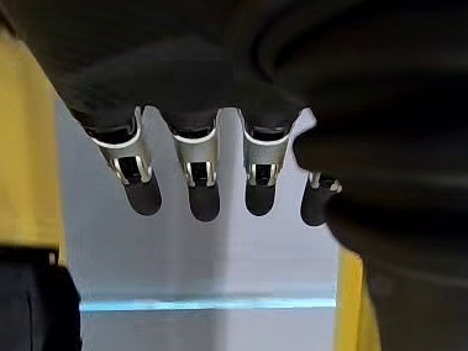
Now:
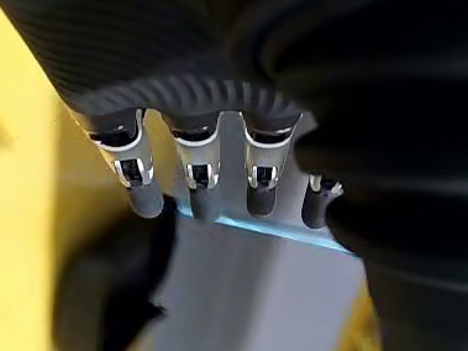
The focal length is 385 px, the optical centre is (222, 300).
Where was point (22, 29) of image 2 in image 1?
on the gripper
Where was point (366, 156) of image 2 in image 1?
on the gripper
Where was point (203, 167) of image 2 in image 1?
on the gripper
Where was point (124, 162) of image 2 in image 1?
on the gripper
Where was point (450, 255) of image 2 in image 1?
on the gripper
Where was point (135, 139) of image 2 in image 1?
on the gripper
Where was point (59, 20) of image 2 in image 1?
on the gripper
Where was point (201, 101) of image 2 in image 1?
on the gripper
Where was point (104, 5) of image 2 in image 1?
on the gripper
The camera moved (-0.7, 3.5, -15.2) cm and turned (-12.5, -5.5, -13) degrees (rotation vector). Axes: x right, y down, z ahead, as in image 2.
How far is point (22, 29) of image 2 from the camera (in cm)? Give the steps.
In image 1: it moves with the camera, so can't triangulate
Estimated depth ≈ 7.4 cm
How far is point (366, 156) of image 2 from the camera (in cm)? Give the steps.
In image 1: it moves with the camera, so can't triangulate
Estimated depth ≈ 5.4 cm
